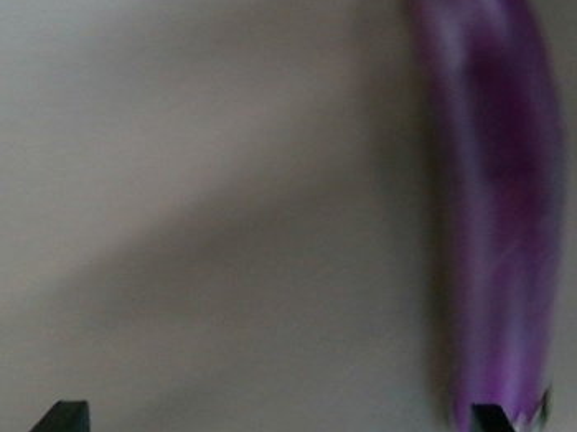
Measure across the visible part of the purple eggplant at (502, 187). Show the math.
True size ≈ 4.0 cm
Endpoints: (443, 194), (563, 181)
Size in pixels = √((563 - 443)² + (194 - 181)²) = 121 px
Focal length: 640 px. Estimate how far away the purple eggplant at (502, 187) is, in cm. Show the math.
Depth = focal length × true size / size in pixels = 640 × 4.0 / 121 = 21.2 cm
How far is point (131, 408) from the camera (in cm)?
25.2
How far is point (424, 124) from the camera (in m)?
0.231
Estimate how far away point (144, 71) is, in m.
0.210
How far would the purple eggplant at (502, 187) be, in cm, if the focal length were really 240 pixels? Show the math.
Depth = focal length × true size / size in pixels = 240 × 4.0 / 121 = 7.9 cm
